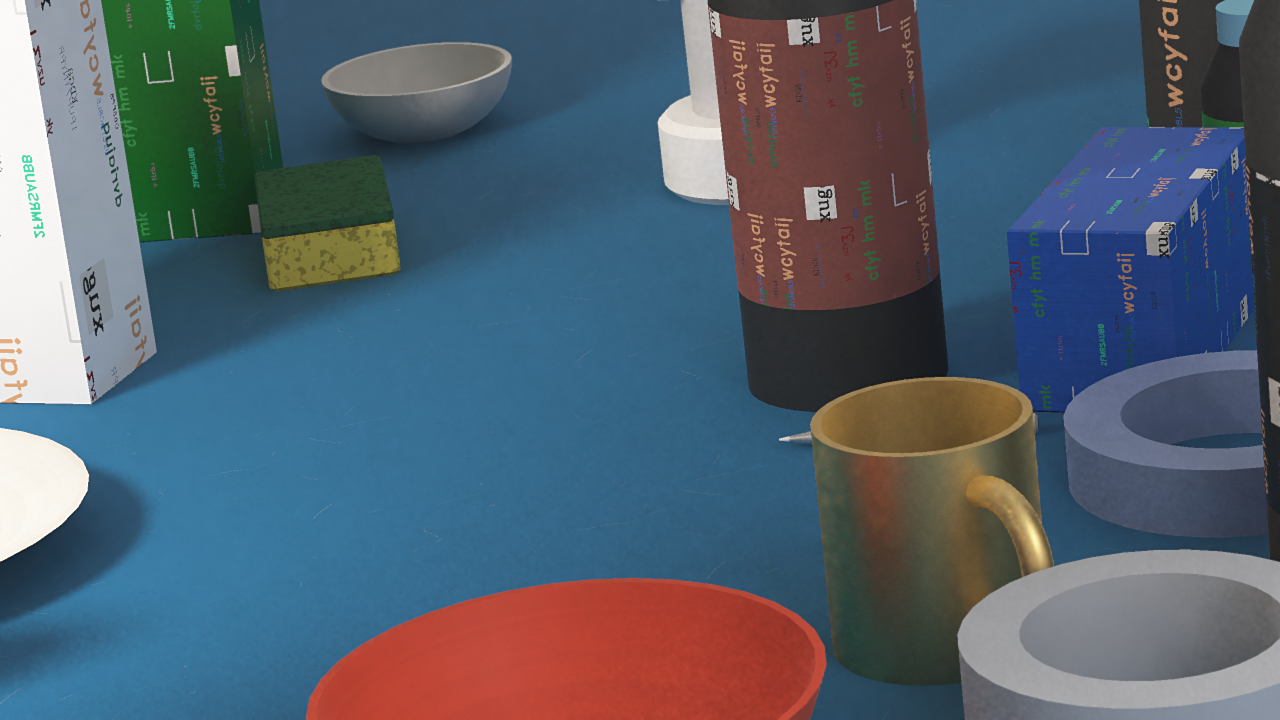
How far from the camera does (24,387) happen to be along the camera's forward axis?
5.132 ft

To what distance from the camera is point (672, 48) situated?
1.977 m

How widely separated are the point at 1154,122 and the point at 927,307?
0.867 feet

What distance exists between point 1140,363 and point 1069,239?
2.04 inches

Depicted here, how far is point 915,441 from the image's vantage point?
4.145 ft

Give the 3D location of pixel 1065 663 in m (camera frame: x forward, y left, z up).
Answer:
(1.163, -0.125, -0.089)

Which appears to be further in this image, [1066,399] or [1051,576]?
[1066,399]

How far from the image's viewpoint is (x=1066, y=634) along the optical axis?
3.808 feet

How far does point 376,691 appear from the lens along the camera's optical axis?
3.847 ft

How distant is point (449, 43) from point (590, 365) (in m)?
0.410

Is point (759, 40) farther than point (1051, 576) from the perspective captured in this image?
Yes

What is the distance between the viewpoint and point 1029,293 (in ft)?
4.657

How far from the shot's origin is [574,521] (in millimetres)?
1383

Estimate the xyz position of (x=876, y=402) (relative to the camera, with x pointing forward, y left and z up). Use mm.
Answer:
(1256, -75, -14)

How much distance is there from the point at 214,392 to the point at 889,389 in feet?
1.274

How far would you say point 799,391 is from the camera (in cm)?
146.1

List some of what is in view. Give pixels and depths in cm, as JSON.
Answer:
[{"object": "sponge", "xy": [326, 223], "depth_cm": 166.1}, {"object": "bowl", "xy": [419, 89], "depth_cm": 191.0}]

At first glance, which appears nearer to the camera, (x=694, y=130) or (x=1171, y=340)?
(x=1171, y=340)
